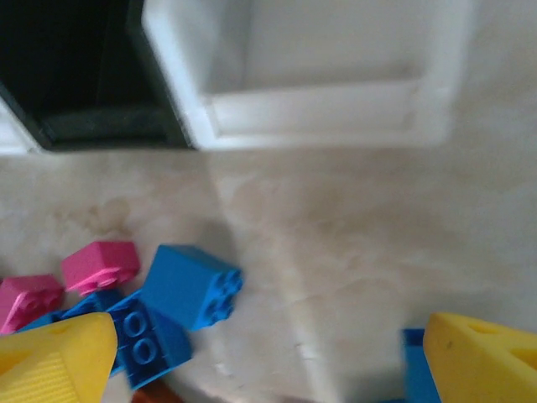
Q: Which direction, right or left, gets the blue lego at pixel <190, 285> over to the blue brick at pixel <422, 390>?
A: right
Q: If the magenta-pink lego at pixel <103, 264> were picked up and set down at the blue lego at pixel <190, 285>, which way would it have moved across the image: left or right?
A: right
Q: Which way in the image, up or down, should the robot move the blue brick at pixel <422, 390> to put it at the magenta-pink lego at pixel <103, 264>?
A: up
